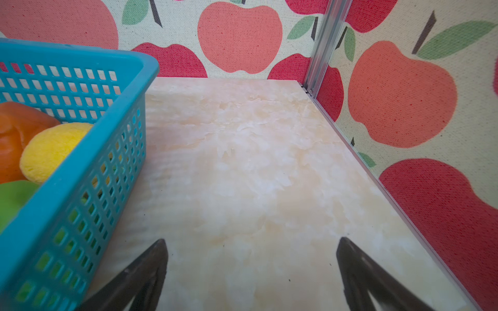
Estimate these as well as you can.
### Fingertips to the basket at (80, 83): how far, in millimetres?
241

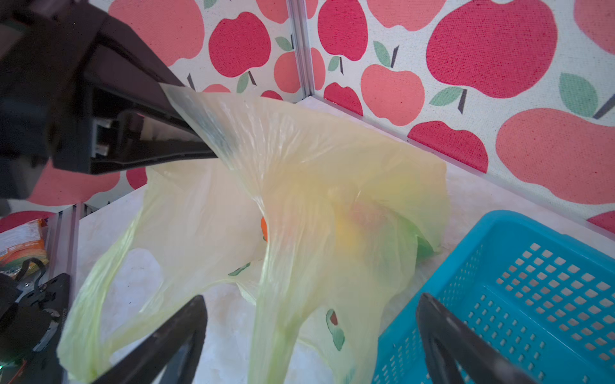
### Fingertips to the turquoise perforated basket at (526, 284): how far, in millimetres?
316

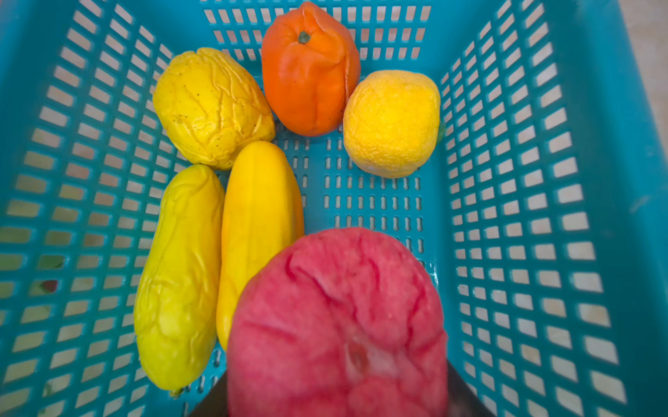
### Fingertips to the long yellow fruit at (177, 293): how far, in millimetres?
92

